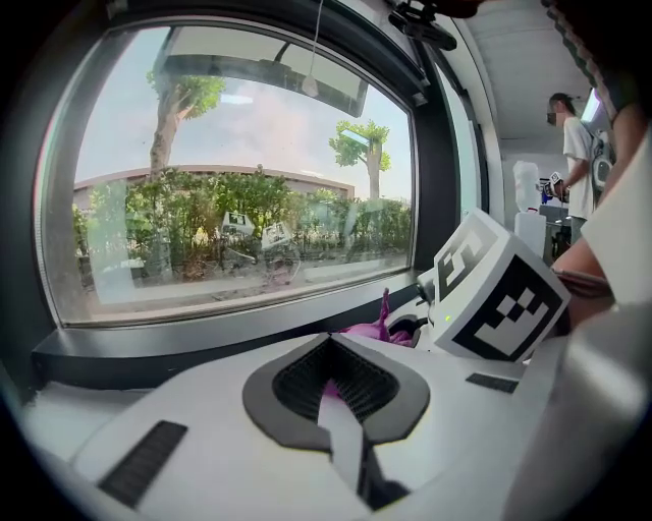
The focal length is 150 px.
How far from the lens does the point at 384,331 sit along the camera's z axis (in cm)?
13.5

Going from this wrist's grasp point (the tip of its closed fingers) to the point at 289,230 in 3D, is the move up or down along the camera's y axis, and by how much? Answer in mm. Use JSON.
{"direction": "up", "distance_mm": 102}

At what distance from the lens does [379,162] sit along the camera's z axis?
343mm

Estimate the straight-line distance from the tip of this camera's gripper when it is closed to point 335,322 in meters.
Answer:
0.110

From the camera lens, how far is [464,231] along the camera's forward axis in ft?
0.277

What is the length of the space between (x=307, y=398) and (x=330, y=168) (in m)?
0.328

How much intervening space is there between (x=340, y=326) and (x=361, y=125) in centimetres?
43.0

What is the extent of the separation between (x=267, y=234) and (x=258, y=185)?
78 mm

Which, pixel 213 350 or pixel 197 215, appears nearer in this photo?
pixel 213 350

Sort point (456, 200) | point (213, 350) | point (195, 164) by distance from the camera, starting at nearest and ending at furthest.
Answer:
point (213, 350)
point (195, 164)
point (456, 200)

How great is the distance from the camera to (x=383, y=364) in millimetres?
61

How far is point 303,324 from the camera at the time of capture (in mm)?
185

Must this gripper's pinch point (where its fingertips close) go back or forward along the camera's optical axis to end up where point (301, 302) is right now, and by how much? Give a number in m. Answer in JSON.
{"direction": "forward", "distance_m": 0.129}

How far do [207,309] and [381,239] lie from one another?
0.394 meters

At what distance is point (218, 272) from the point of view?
7.91 inches

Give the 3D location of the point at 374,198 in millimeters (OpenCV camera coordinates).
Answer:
(115, -146, 351)

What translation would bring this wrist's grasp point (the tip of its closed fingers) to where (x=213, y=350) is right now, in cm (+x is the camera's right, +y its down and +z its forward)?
(-12.8, 4.4, 1.7)

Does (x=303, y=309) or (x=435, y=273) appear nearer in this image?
(x=435, y=273)

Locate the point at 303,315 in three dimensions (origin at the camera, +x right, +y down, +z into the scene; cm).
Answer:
(-3.3, 7.9, 20.4)

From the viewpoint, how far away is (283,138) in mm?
215

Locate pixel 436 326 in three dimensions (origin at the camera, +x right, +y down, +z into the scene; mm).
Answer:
(56, 34, 65)

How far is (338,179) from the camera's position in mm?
288

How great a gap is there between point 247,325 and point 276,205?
0.598ft

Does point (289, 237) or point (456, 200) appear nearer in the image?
point (289, 237)

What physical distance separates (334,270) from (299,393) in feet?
0.845

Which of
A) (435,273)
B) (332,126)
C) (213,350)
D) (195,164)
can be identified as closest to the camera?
(435,273)

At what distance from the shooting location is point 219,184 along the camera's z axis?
0.182 meters
